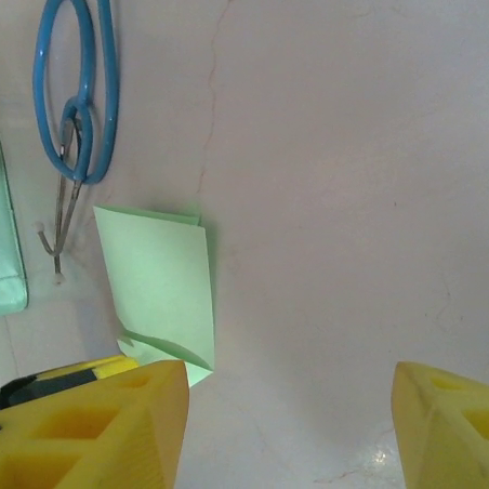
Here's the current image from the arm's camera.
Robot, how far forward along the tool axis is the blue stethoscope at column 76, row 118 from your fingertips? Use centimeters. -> 30.1 cm along the approach axis.
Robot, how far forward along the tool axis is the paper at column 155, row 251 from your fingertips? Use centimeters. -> 17.2 cm along the approach axis.
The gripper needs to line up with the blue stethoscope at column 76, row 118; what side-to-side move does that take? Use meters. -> My estimate is 0.186 m left.
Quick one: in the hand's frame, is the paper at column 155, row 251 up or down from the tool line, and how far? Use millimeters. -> Move 66 mm down.
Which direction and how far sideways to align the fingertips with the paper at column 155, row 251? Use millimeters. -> Just about 88 mm left.
